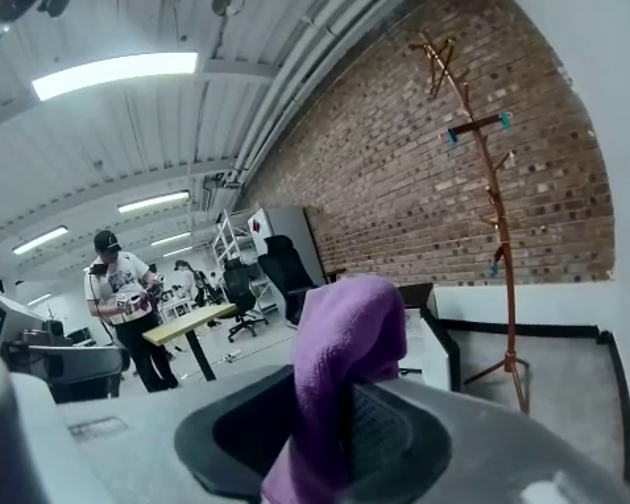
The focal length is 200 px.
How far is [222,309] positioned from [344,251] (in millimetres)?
1328

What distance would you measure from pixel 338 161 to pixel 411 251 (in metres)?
1.08

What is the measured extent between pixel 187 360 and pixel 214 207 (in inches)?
132.20

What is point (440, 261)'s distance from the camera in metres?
1.32

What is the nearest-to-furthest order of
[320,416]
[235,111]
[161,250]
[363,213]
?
[320,416]
[363,213]
[235,111]
[161,250]

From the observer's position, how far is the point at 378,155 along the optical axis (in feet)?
4.90

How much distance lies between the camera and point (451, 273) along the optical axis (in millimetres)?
1278

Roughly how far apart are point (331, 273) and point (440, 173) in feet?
3.90

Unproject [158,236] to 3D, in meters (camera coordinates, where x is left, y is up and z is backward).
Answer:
(3.584, 0.406, -3.946)

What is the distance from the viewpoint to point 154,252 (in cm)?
387.3

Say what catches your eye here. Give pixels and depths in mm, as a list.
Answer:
- brick wall (448,178): 1134 mm
- purple cloth (335,381): 83 mm

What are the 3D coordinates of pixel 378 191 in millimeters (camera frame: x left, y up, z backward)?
(-528, 504, -1596)

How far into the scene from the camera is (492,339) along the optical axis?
99.6 cm

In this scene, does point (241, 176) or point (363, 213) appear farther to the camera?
point (241, 176)

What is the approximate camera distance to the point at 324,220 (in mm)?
2240

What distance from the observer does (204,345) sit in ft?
8.51

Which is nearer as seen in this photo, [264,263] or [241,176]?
[264,263]

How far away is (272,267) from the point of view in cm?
162.4
